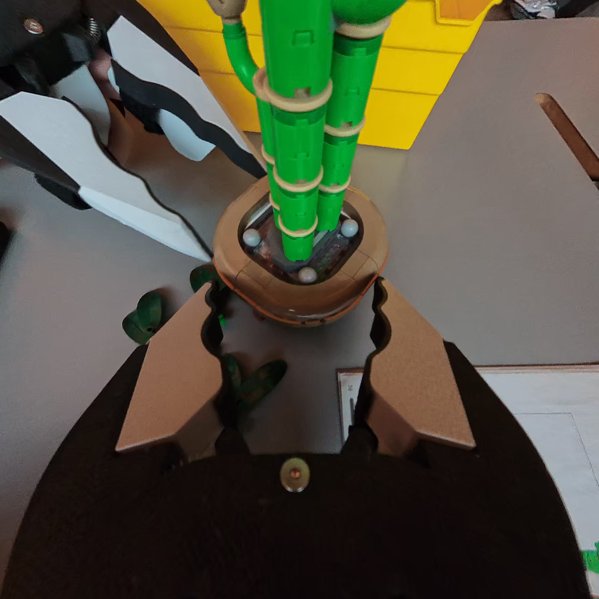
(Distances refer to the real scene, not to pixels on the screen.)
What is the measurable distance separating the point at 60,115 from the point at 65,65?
3.9 centimetres

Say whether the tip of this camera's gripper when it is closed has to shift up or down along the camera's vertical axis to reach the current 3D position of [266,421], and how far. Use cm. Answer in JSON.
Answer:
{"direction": "down", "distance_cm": 8.8}

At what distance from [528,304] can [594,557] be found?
140mm

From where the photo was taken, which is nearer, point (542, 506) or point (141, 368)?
point (542, 506)

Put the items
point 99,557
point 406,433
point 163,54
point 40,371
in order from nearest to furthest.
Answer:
point 99,557 → point 406,433 → point 163,54 → point 40,371

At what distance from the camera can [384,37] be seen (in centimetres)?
16.4

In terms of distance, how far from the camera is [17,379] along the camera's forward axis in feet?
0.528

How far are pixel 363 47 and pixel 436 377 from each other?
0.088 meters

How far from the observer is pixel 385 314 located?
0.332 ft

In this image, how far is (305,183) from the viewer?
0.266 feet

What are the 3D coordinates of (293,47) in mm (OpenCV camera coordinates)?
(-1, -49, 49)

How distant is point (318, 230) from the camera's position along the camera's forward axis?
133 millimetres

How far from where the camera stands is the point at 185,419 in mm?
64

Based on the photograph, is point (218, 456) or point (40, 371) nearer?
point (218, 456)

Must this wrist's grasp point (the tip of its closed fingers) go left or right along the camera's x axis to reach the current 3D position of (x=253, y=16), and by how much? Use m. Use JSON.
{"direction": "left", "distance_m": 0.028}

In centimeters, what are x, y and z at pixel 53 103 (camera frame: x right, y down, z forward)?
(-10.9, -8.7, 11.1)

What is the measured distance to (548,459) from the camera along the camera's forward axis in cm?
14.5

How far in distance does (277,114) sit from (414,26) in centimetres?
17.3

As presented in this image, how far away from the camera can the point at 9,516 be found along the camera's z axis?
0.441 feet

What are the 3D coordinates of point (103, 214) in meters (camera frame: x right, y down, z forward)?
(-0.165, -0.072, 0.211)

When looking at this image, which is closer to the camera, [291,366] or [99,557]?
[99,557]

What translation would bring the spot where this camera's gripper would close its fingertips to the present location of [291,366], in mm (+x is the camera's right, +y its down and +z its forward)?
(-4, 57, 12)

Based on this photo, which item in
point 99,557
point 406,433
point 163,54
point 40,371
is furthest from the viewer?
point 40,371

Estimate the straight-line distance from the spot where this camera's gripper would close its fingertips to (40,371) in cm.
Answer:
17.7

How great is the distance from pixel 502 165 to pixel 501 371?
0.639 feet

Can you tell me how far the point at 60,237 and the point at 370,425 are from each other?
26.3cm

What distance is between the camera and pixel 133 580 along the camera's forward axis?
38 millimetres
